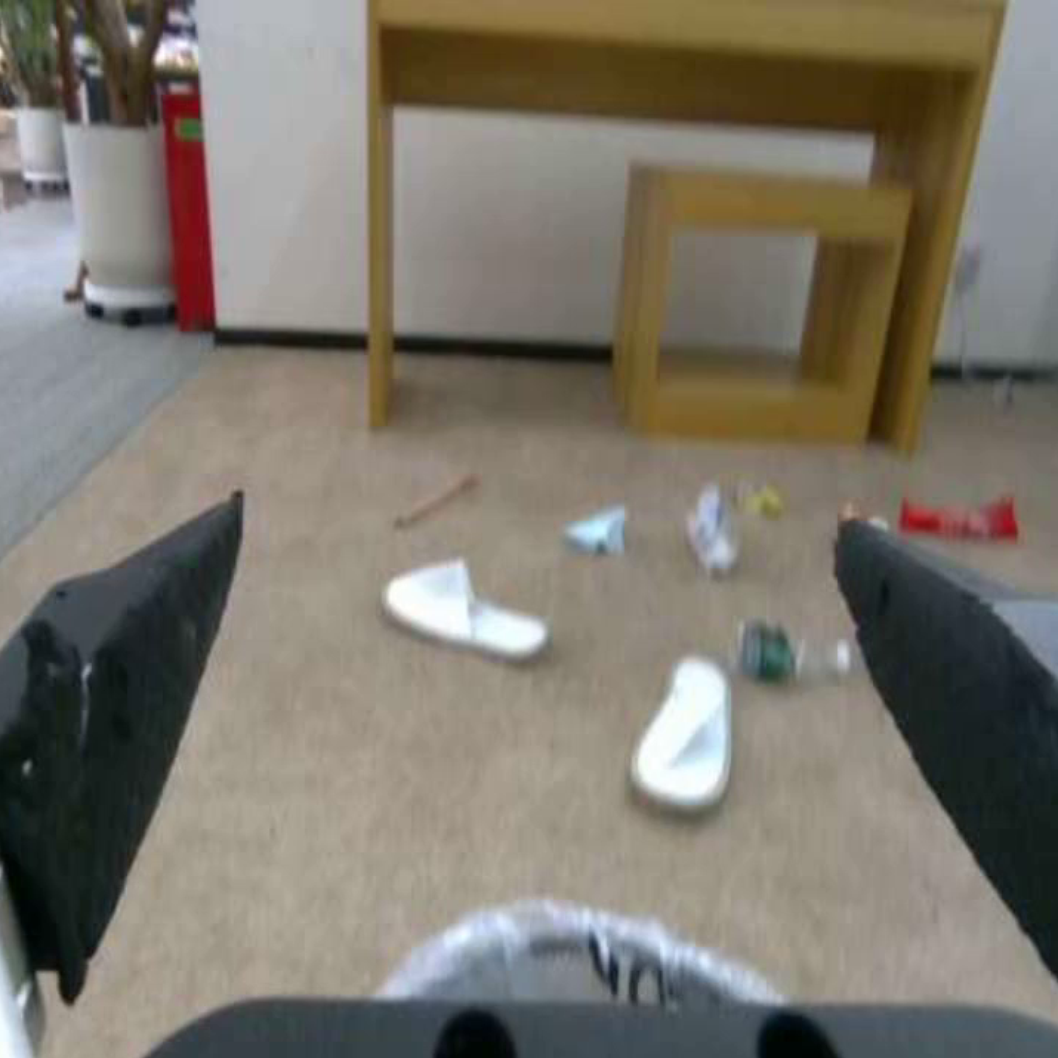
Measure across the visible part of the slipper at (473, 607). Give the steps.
Real size ≈ 23.3 cm
Opposite edges: (391, 580), (547, 632)
Size in pixels = √((547 − 391)² + (632 − 580)²) = 164 px
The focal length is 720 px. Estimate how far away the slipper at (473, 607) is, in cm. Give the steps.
Distance = focal length × real size ÷ size in pixels = 720 × 23.3 ÷ 164 = 102.3 cm
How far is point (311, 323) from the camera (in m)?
2.127
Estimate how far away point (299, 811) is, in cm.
74.8
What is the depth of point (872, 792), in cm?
81.3
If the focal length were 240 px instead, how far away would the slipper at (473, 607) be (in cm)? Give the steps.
Distance = focal length × real size ÷ size in pixels = 240 × 23.3 ÷ 164 = 34.1 cm
